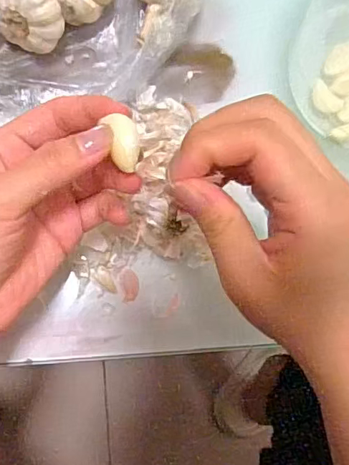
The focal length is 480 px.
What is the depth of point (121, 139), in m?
0.198
